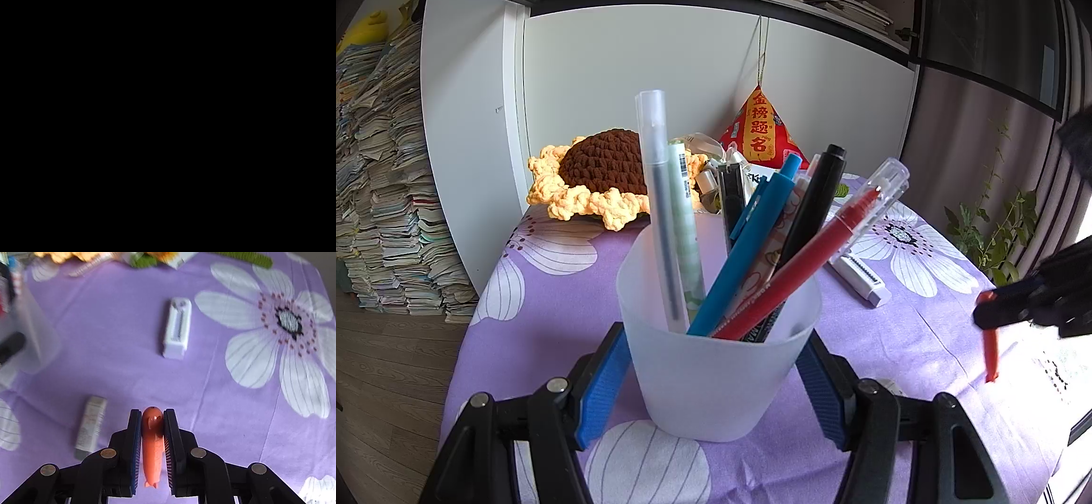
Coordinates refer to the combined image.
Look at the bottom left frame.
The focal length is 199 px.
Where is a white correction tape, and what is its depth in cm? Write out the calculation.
Pixel: (177, 327)
Opposite edges: (165, 326), (189, 330)
Span in pixels = √((189 − 165)² + (330 − 326)²) = 24 px
Actual span ≈ 2.6 cm
Depth = focal length × actual span / span in pixels = 199 × 2.6 / 24 = 21.6 cm
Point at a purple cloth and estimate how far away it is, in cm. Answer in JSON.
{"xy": [218, 395], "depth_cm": 18.8}
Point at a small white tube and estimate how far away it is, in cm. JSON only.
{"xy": [90, 427], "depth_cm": 17.3}
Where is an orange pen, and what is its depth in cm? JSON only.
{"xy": [152, 449], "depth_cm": 11.9}
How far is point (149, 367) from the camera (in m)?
0.206
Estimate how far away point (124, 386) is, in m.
0.199
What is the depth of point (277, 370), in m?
0.194
